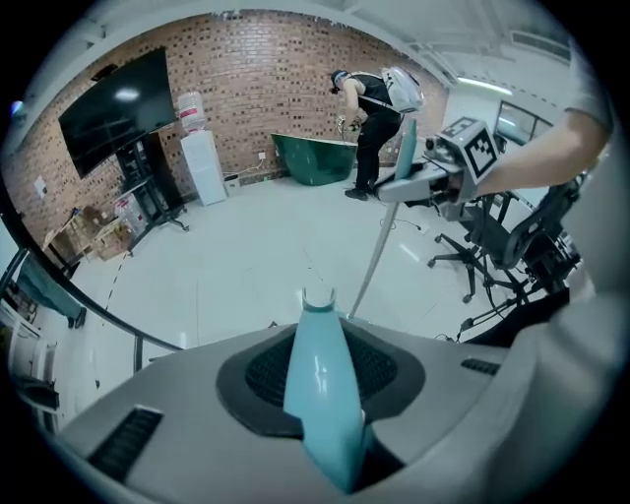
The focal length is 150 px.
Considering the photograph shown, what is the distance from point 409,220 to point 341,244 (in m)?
0.865

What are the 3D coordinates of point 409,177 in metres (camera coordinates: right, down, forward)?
(0.134, -0.104, 0.184)

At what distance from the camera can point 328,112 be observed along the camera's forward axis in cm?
175.4

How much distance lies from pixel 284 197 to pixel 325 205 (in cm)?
49.3

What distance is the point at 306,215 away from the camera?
1.407 meters

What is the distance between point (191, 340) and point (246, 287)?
0.443m

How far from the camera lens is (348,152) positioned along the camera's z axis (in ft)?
5.687

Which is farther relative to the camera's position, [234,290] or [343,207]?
[343,207]

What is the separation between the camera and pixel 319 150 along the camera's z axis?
1.504 metres

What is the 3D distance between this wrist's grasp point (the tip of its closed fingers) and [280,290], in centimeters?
79.5

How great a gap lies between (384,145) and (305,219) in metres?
2.678

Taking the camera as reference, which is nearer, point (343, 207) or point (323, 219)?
point (323, 219)

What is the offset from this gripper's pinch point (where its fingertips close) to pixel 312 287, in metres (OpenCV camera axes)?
(-0.034, 0.183, 0.759)

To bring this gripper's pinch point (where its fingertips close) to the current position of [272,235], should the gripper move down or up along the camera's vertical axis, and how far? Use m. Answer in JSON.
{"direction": "up", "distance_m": 0.160}

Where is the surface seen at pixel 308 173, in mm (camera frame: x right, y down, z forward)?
(-104, -940, 1739)

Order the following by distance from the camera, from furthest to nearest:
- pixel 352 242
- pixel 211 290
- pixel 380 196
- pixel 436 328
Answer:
1. pixel 352 242
2. pixel 211 290
3. pixel 436 328
4. pixel 380 196

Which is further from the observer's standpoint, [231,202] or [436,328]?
[231,202]

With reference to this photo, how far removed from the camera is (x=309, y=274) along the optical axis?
0.936m

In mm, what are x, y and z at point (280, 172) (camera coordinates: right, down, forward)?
(-558, -1152, 2070)

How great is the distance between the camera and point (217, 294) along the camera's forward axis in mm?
794

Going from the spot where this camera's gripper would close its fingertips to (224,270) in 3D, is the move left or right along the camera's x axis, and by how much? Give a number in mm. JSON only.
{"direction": "left", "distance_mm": 643}

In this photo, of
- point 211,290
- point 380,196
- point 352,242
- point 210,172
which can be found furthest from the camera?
point 210,172

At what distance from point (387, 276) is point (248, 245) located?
3.425ft

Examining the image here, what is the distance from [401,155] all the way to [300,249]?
3.115 feet

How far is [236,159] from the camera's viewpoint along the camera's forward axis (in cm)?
167.4

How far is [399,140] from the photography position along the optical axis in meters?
2.590

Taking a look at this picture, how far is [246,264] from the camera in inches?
38.21
